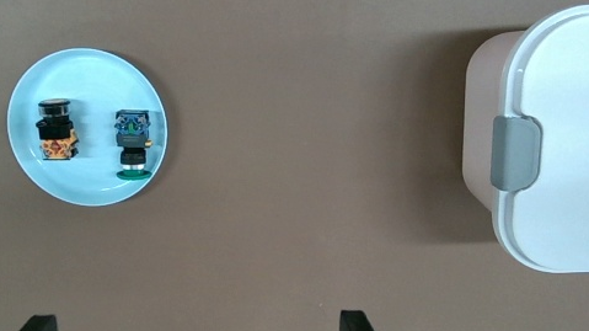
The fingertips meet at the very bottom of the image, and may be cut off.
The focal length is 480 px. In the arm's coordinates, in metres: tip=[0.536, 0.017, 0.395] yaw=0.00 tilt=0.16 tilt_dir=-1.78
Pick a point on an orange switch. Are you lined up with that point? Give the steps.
Orange switch: pixel (55, 137)
Spot straight below the gripper: (234, 113)
Offset right in the image ~ -0.202 m
Offset up in the image ~ -0.018 m
Image right, in the arm's axes = (cos(yaw), sin(yaw)) = (cos(0.00), sin(0.00)) = (1.000, 0.000)
Image up, in the arm's axes = (-sin(yaw), cos(yaw)) = (0.000, 1.000)
Move = offset right * image right + offset up * image up = -0.202 * (1.000, 0.000) + (-0.018) * (0.000, 1.000) = (-0.202, -0.018) m
Goal = tip + move = (0.536, 0.017) + (-0.202, -0.018) = (0.334, -0.001) m
Distance to move = sqrt((-0.202)**2 + (-0.018)**2) = 0.203 m
Lined up (within 0.02 m)? 0.203 >= 0.02, so no
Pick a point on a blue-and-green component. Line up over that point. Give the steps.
Blue-and-green component: pixel (132, 140)
Spot straight below the gripper: (234, 113)
Offset right in the image ~ -0.116 m
Offset up in the image ~ -0.024 m
Image right, in the arm's axes = (cos(yaw), sin(yaw)) = (cos(0.00), sin(0.00)) = (1.000, 0.000)
Image up, in the arm's axes = (-sin(yaw), cos(yaw)) = (0.000, 1.000)
Move = offset right * image right + offset up * image up = -0.116 * (1.000, 0.000) + (-0.024) * (0.000, 1.000) = (-0.116, -0.024) m
Goal = tip + move = (0.536, 0.017) + (-0.116, -0.024) = (0.420, -0.007) m
Distance to move = sqrt((-0.116)**2 + (-0.024)**2) = 0.118 m
Lined up already (within 0.02 m)? 0.118 >= 0.02, so no
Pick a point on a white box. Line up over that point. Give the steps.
White box: pixel (573, 139)
Spot straight below the gripper: (234, 113)
Offset right in the image ~ 0.285 m
Offset up in the image ~ 0.003 m
Image right, in the arm's axes = (cos(yaw), sin(yaw)) = (cos(0.00), sin(0.00)) = (1.000, 0.000)
Image up, in the arm's axes = (-sin(yaw), cos(yaw)) = (0.000, 1.000)
Move = offset right * image right + offset up * image up = 0.285 * (1.000, 0.000) + 0.003 * (0.000, 1.000) = (0.285, 0.003) m
Goal = tip + move = (0.536, 0.017) + (0.285, 0.003) = (0.821, 0.020) m
Distance to move = sqrt(0.285**2 + 0.003**2) = 0.285 m
Lined up already (within 0.02 m)? 0.285 >= 0.02, so no
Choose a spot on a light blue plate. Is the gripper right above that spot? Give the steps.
Light blue plate: pixel (86, 78)
Spot straight below the gripper: (234, 113)
Offset right in the image ~ -0.171 m
Offset up in the image ~ 0.044 m
Image right, in the arm's axes = (cos(yaw), sin(yaw)) = (cos(0.00), sin(0.00)) = (1.000, 0.000)
Image up, in the arm's axes = (-sin(yaw), cos(yaw)) = (0.000, 1.000)
Move = offset right * image right + offset up * image up = -0.171 * (1.000, 0.000) + 0.044 * (0.000, 1.000) = (-0.171, 0.044) m
Goal = tip + move = (0.536, 0.017) + (-0.171, 0.044) = (0.365, 0.061) m
Distance to move = sqrt((-0.171)**2 + 0.044**2) = 0.177 m
Lined up (within 0.02 m)? 0.177 >= 0.02, so no
